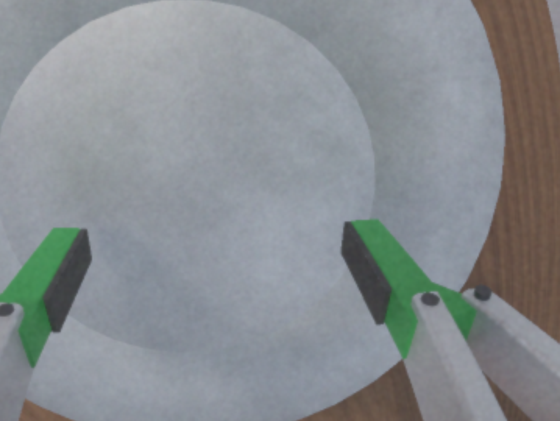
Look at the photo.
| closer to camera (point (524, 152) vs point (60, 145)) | point (60, 145) |
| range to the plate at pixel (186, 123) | 13.6 centimeters |
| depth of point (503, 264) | 20.1 centimeters |
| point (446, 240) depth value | 16.9 centimeters |
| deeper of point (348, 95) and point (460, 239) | point (460, 239) |
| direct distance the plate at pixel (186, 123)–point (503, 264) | 16.9 centimeters |
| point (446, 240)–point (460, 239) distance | 0.6 centimeters |
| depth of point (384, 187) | 16.1 centimeters |
